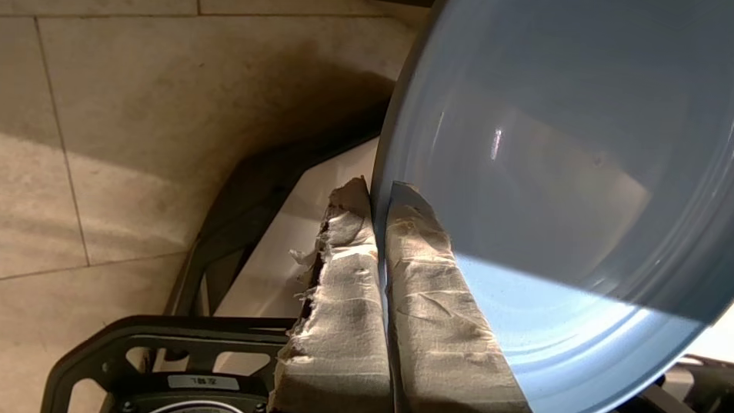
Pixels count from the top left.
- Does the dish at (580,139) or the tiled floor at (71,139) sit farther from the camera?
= tiled floor
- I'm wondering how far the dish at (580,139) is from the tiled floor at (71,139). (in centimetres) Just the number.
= 60.4
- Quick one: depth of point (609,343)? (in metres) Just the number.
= 0.217
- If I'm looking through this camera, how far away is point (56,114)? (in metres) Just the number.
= 0.579
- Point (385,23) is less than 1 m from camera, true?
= Yes
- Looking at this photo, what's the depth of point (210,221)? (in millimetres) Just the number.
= 570
